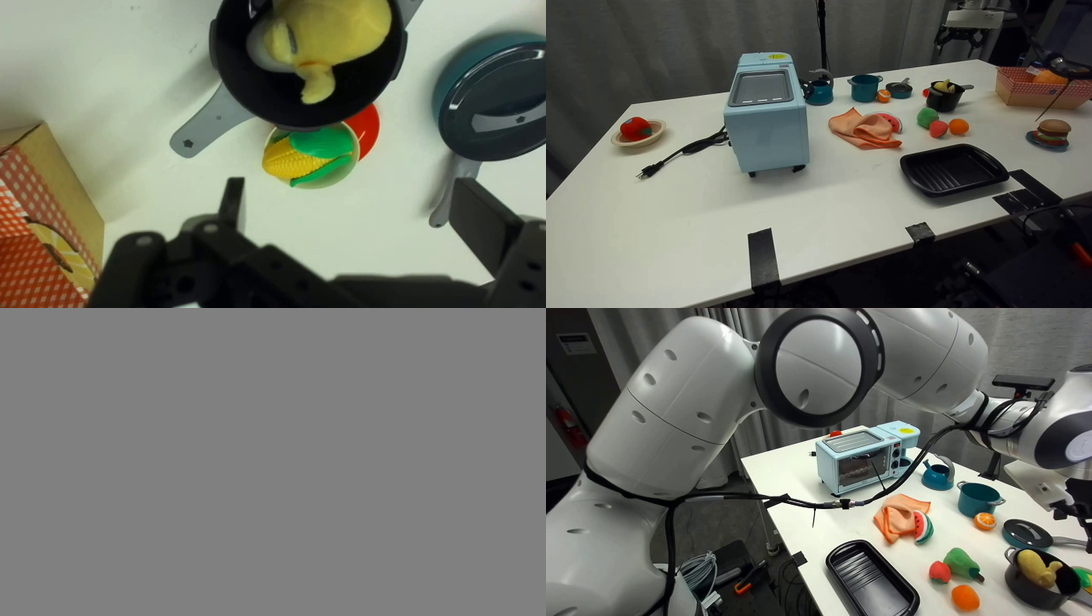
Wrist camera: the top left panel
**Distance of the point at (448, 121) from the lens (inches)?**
12.6 inches

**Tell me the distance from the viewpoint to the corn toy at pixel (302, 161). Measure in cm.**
31.2 centimeters

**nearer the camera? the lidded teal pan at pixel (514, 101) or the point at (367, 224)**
the lidded teal pan at pixel (514, 101)

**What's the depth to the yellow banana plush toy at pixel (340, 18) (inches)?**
8.0 inches

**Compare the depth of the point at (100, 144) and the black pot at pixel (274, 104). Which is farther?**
the point at (100, 144)

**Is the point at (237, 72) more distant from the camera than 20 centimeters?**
yes

